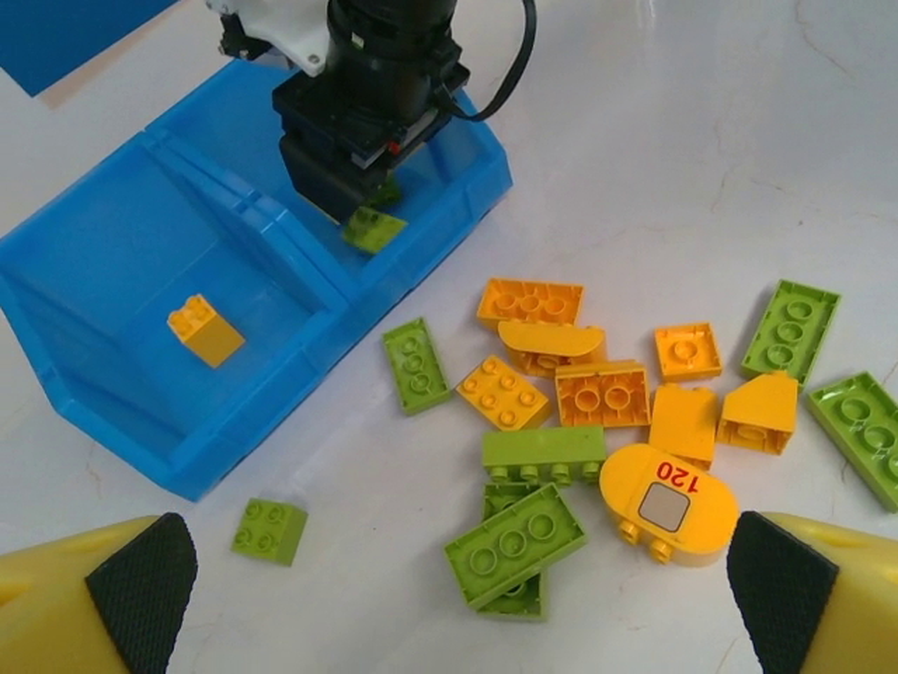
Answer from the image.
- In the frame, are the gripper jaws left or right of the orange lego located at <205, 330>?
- Right
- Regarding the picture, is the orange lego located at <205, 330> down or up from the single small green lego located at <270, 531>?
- Up
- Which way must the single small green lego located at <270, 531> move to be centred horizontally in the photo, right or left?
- Right
